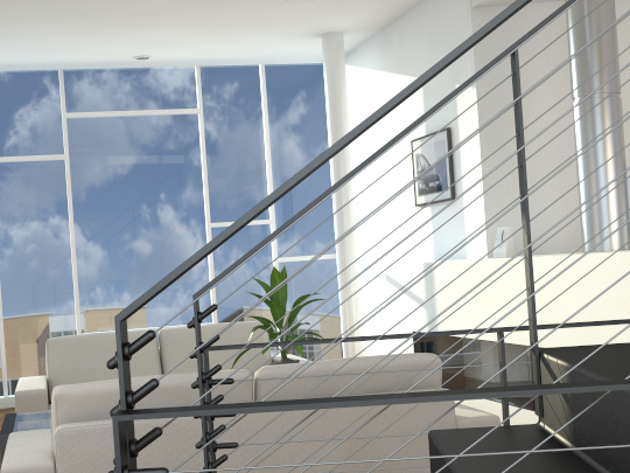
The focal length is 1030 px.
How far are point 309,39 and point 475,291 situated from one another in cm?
271

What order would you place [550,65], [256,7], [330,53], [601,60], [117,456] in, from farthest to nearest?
[330,53] > [256,7] > [550,65] > [601,60] > [117,456]

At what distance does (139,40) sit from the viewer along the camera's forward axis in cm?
673

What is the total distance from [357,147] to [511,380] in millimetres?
3171

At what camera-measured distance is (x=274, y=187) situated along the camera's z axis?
25.9 ft

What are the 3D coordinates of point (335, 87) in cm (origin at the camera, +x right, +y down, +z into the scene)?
(13, -99, 695)

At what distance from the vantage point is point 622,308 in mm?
3880

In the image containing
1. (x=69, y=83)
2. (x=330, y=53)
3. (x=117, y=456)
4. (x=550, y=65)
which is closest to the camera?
(x=117, y=456)

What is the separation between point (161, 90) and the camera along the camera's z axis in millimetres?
7688

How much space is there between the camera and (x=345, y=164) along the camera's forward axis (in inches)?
273

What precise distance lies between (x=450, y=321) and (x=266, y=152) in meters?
2.89

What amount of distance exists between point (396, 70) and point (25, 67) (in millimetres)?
2626

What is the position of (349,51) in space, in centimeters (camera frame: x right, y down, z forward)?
(25, -135, 765)

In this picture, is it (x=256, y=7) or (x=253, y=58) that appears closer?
(x=256, y=7)

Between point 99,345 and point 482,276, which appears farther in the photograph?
point 99,345

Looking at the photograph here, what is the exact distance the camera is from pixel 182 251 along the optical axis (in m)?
7.68

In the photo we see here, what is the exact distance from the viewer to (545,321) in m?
4.44

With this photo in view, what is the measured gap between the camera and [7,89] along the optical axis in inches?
291

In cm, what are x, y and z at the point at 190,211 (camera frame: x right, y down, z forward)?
(-93, -18, 771)

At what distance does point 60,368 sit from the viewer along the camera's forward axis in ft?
18.5

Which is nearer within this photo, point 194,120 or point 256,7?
point 256,7

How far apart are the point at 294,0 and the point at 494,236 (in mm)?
1784

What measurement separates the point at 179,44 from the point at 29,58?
1.04 meters
